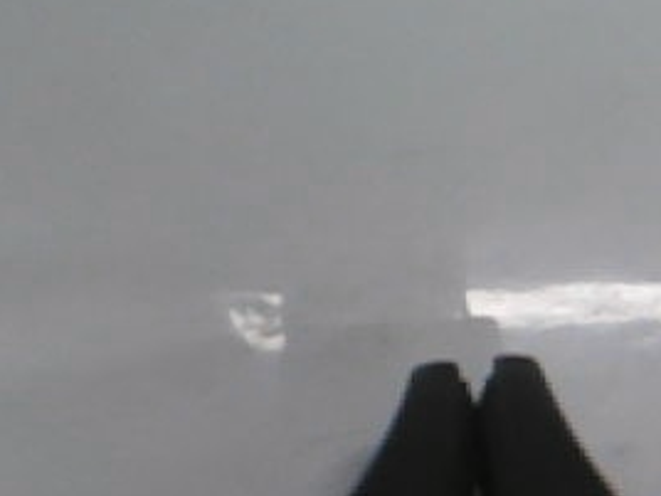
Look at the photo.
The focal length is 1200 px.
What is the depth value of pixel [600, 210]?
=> Depth: 6.1 inches.
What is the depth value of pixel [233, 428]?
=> Depth: 6.2 inches.
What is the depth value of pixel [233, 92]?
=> Depth: 6.2 inches.
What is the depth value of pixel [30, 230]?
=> Depth: 6.3 inches.
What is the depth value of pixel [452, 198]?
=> Depth: 6.2 inches.
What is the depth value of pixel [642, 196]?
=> Depth: 6.1 inches.
